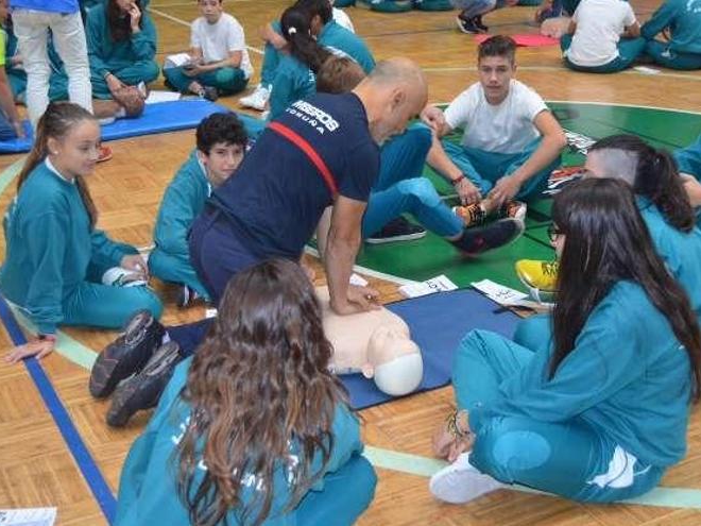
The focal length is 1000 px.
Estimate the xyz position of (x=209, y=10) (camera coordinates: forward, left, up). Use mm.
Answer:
(7881, 1103, 1981)

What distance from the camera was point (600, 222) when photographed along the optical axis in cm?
270

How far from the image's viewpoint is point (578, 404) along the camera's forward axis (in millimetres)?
2817

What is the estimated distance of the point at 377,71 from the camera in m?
3.58

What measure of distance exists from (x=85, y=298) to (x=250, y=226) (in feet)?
3.51

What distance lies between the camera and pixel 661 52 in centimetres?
909

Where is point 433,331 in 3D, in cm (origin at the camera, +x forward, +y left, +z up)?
(419, -35, -28)

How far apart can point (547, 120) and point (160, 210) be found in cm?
211

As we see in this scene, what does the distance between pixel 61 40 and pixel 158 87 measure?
2135 mm

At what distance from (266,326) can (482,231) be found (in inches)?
118

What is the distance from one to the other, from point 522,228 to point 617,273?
2375 mm

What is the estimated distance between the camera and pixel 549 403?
2.85 m

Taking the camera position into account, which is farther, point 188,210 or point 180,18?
point 180,18

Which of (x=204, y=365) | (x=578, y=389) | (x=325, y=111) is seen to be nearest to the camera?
(x=204, y=365)

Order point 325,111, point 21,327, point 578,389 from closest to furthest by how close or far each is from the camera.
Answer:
point 578,389
point 325,111
point 21,327

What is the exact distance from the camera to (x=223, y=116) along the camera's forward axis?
4.33 metres

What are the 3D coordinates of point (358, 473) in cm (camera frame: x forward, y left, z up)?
(255, -2, -53)

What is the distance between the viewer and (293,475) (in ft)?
7.03

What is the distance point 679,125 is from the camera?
7176 mm

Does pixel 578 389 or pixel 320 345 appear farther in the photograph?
pixel 578 389

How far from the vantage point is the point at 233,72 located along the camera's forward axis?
7993 mm

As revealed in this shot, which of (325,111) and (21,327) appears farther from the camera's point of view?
(21,327)

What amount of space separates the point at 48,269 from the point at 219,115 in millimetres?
988
